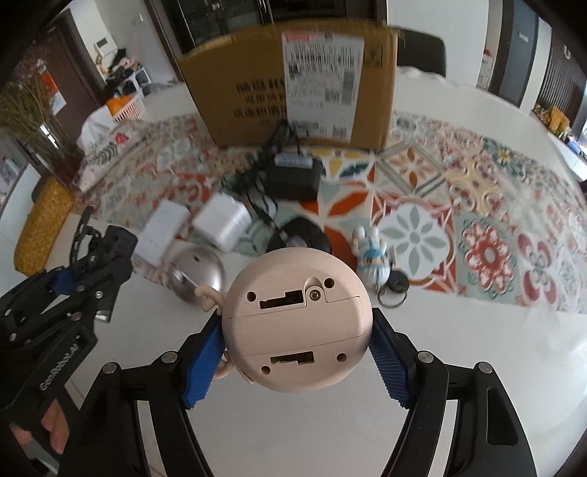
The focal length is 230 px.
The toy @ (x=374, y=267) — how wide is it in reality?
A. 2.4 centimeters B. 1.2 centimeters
A.

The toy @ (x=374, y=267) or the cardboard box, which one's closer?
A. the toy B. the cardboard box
A.

